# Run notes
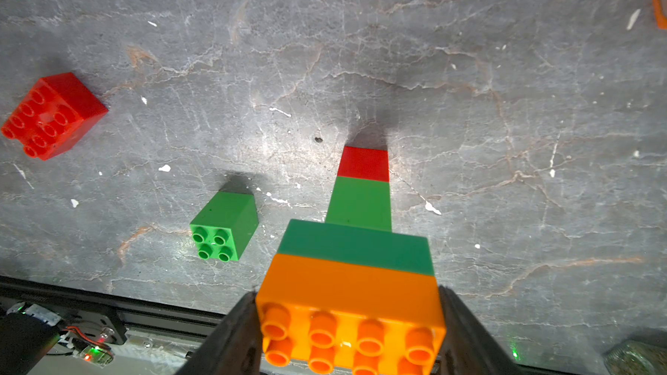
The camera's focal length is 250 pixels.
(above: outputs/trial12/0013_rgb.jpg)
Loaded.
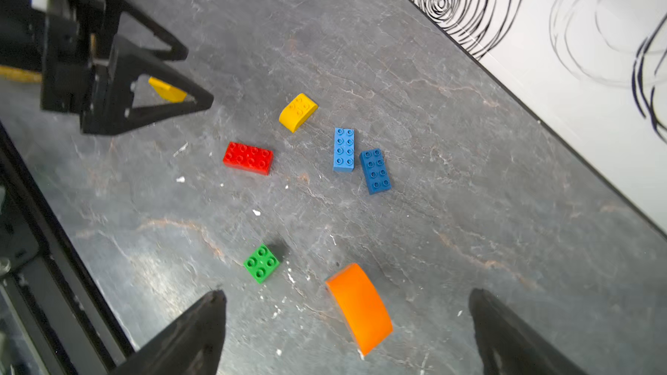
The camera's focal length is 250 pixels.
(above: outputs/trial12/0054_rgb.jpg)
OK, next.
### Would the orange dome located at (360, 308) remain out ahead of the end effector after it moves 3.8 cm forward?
yep

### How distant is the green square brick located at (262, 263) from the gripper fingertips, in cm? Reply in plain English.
Distance is 24.4 cm.

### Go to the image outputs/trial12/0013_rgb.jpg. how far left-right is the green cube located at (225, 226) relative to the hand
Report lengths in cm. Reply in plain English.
It's 9.0 cm left.

